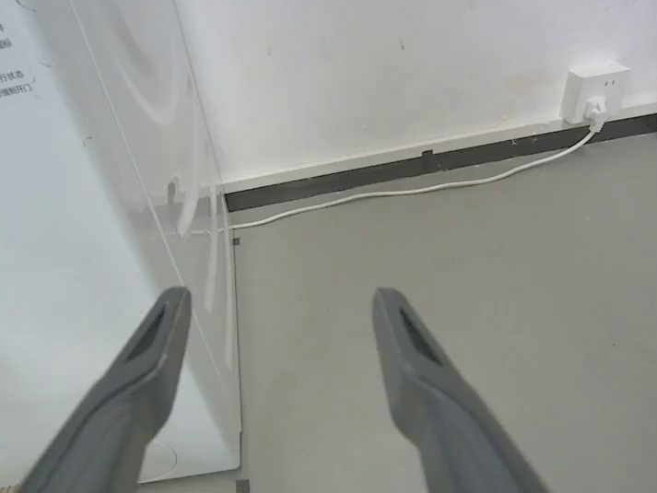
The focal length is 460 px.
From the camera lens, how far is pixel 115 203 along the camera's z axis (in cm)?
24.8

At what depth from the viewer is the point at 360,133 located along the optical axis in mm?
837

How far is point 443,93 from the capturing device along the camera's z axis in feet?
2.702

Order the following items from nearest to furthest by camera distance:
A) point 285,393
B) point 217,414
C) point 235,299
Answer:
point 217,414
point 285,393
point 235,299

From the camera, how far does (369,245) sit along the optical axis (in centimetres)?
77.8

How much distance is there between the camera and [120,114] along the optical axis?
0.280 meters

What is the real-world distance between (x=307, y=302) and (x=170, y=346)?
0.612 metres

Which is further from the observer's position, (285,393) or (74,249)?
(285,393)

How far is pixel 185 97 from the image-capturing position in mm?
577

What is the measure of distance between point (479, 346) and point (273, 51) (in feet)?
1.758

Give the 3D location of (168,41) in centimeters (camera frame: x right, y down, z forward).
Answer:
(-18.9, -24.2, 52.4)

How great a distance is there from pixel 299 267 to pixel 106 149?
525 mm

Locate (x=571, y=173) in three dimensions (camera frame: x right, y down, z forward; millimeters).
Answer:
(433, -130, 878)

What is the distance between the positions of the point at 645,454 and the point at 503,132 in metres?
0.575

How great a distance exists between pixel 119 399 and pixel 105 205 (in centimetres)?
20.3

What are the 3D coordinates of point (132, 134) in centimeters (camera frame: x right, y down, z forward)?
(-13.3, -7.6, 29.6)

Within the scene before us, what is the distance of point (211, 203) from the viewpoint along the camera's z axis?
63.2 centimetres

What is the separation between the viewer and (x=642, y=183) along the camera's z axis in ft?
2.764

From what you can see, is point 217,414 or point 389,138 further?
point 389,138

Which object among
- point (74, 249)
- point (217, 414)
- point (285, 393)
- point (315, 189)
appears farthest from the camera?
point (315, 189)

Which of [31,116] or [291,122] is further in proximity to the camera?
[291,122]

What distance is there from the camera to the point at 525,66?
83.0cm

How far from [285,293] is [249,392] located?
0.181 meters
